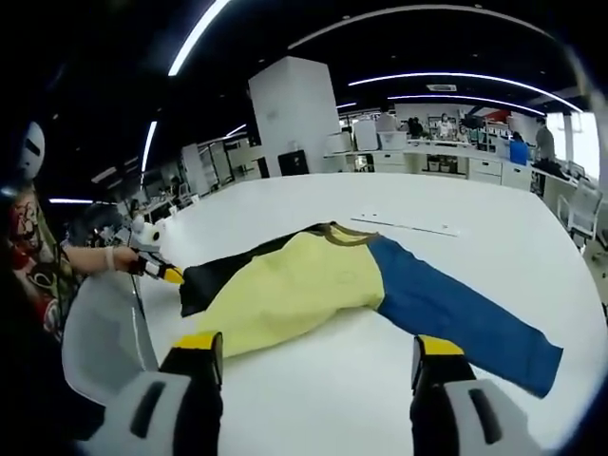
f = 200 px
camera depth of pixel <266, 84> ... 2.39 meters
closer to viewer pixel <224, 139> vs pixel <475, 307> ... pixel <475, 307>
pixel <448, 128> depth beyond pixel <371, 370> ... 3.76 meters
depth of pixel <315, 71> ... 2.40 meters
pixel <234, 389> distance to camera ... 0.18 meters
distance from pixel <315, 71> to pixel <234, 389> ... 3.72 meters
